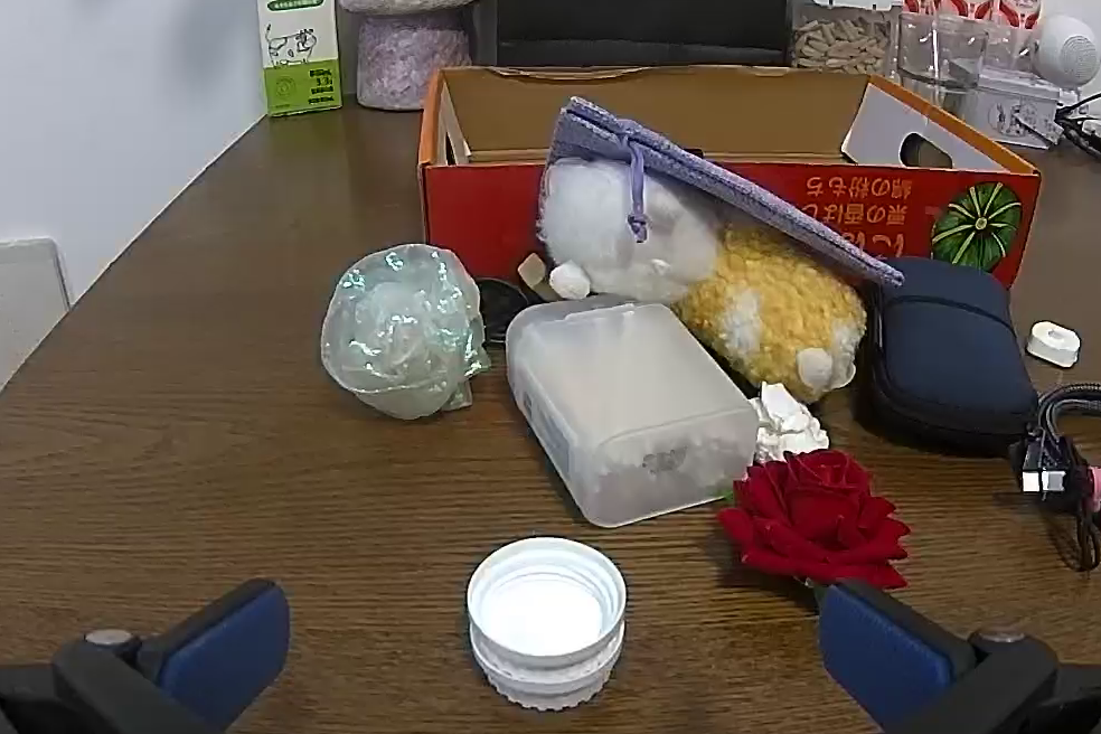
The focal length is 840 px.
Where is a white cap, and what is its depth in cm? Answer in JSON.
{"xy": [547, 622], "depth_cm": 21.1}
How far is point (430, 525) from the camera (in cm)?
27.9
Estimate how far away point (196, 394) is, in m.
0.346
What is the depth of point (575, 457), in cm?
26.4
